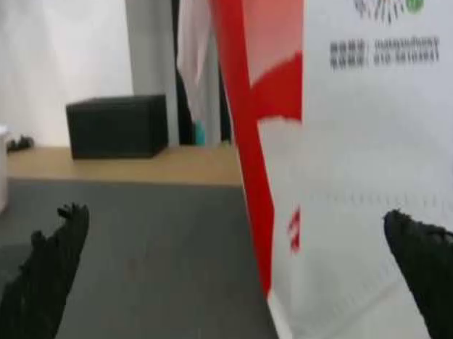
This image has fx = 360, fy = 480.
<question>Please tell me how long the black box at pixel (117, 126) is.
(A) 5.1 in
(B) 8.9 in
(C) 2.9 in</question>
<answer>(B)</answer>
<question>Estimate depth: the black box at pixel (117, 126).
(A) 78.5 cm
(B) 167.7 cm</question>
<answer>(A)</answer>
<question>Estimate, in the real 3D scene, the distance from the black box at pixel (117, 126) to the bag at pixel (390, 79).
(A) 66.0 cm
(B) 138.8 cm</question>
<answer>(A)</answer>
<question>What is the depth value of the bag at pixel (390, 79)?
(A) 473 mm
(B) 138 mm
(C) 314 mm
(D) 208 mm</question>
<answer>(D)</answer>
